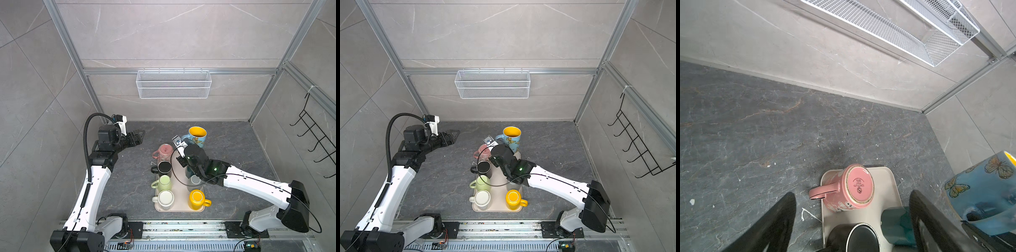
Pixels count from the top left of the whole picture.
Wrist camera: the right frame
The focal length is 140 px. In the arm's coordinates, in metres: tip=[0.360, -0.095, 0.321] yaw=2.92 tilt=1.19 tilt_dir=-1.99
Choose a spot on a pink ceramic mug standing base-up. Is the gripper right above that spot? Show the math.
Pink ceramic mug standing base-up: pixel (858, 185)
Spot straight below the gripper: (788, 229)
Gap right in the image ≈ 0.112 m
Gap up in the image ≈ 0.069 m
Image right, in the arm's axes = (cos(yaw), sin(yaw)) = (cos(2.92), sin(2.92)) = (-0.976, 0.220)
Image up, in the arm's axes = (-sin(yaw), cos(yaw)) = (-0.220, -0.976)
Move = gap right × image right + gap up × image up = 0.112 × (-0.976, 0.220) + 0.069 × (-0.220, -0.976) = (-0.124, -0.043) m
Target = tip + move = (0.360, -0.095) + (-0.124, -0.043) = (0.236, -0.138) m
Length of the move = √((-0.124)² + (-0.043)²) = 0.131 m
Lined up (within 0.02 m)? 0.131 ≥ 0.02, so no
